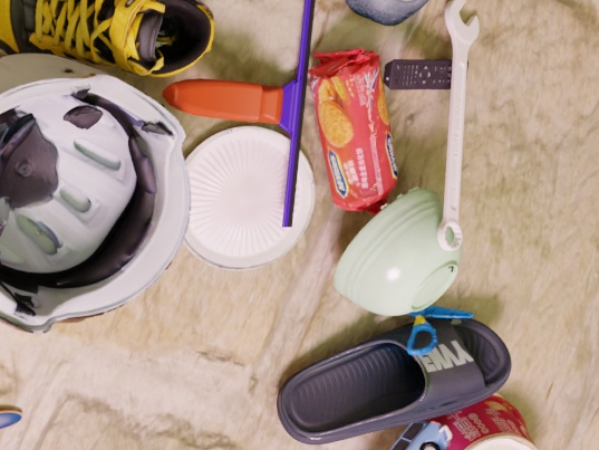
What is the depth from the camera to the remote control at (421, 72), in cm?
106.5
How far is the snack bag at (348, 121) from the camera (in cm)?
105.9
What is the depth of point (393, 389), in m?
1.079
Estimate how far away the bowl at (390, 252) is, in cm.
107.6
